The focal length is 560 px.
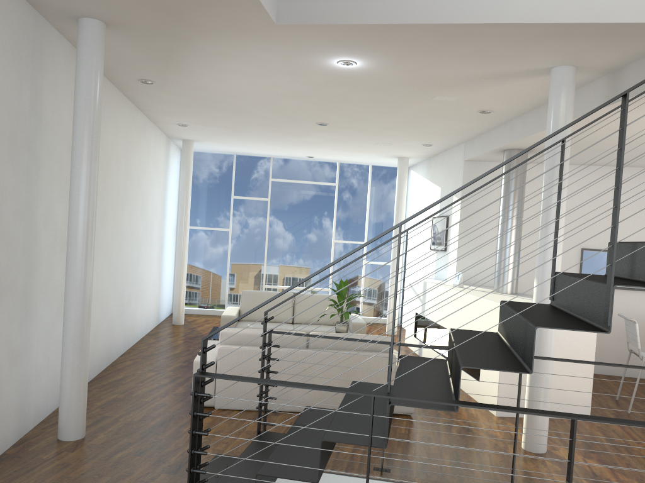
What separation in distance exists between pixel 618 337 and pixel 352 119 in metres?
3.60

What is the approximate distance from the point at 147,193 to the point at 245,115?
59.2 inches

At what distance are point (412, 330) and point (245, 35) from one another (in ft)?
14.0

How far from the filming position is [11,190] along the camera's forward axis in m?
2.90

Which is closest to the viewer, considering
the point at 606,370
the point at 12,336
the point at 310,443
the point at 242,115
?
the point at 310,443

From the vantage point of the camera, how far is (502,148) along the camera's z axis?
5.23 meters

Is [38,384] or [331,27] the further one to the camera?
[38,384]

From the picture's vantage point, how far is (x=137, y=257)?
5826mm

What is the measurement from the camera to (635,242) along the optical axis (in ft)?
7.93

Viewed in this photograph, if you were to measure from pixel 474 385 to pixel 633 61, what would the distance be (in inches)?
105

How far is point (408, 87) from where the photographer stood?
4114mm

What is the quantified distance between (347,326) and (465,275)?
162 centimetres

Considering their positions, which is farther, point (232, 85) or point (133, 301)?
point (133, 301)

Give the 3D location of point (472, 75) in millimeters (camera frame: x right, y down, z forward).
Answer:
(1003, -1205, 3727)

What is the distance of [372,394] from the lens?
2007 mm

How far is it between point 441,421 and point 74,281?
103 inches

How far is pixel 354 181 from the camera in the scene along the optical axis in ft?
27.9

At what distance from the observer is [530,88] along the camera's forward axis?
3.95 metres

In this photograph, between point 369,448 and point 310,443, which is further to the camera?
point 310,443

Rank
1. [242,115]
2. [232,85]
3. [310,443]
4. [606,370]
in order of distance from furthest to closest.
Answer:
1. [606,370]
2. [242,115]
3. [232,85]
4. [310,443]

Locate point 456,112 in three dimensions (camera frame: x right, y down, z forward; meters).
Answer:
(1.16, -1.23, 4.80)

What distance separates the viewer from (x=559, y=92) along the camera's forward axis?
3423 millimetres

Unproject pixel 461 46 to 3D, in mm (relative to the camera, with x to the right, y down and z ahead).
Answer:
(796, -1201, 3201)
